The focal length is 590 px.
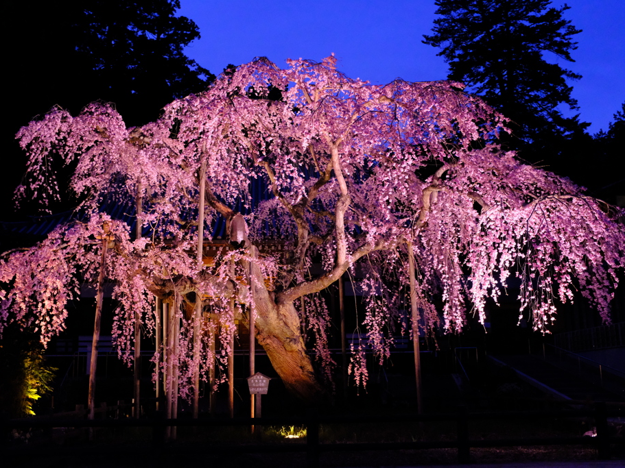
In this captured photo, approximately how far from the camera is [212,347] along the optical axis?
1216 centimetres

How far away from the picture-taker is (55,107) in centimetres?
1008

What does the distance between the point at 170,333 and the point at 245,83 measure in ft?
14.7

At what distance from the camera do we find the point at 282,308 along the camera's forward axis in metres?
11.6

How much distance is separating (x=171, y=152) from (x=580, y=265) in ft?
22.9

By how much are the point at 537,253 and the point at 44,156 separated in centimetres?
846

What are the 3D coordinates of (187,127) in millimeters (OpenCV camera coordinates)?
(-2203, -1888, 10418)

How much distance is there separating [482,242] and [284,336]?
184 inches

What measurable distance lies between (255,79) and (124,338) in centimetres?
506

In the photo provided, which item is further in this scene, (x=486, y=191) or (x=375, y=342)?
(x=375, y=342)

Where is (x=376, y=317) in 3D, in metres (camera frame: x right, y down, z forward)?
(1.20, 1.57, 11.17)

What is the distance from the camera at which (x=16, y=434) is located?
34.9 feet

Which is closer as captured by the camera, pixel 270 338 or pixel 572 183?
pixel 572 183

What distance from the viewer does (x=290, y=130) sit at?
10.1 metres

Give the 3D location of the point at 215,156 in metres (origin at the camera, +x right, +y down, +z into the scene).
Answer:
(-1.67, -1.33, 10.15)

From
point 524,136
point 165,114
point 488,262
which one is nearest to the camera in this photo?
point 488,262

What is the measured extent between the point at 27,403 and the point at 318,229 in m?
7.79

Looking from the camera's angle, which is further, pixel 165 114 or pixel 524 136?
pixel 524 136

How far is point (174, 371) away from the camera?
9838 mm

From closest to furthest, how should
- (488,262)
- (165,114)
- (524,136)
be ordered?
(488,262) → (165,114) → (524,136)

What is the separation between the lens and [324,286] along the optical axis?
11.1 m

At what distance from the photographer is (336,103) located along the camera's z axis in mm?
9416

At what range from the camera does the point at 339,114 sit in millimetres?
9550
